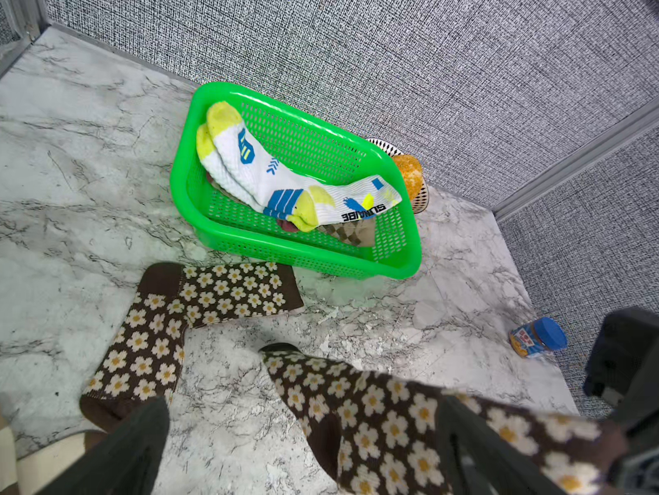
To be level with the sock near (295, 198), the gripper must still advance 35 centimeters.
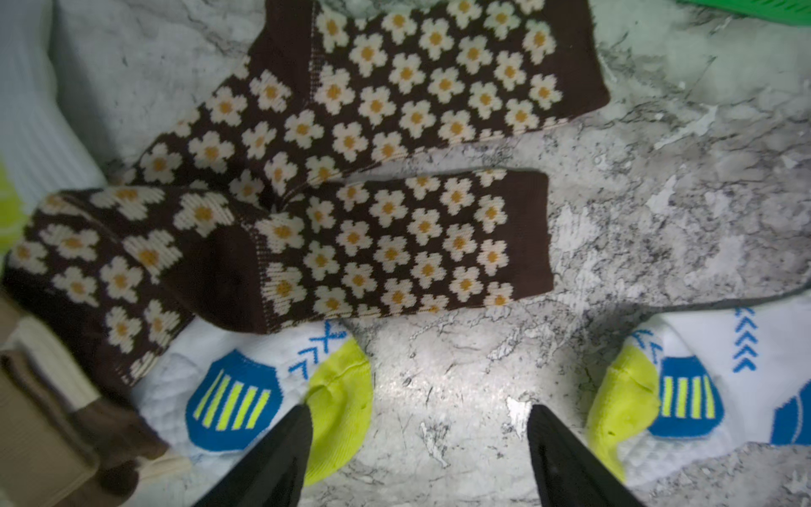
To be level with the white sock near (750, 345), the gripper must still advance 7 centimeters.
